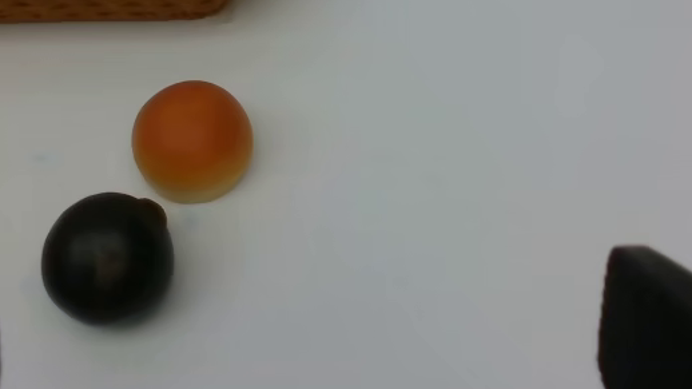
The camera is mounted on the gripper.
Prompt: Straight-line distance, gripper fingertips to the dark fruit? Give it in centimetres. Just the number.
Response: 26.7

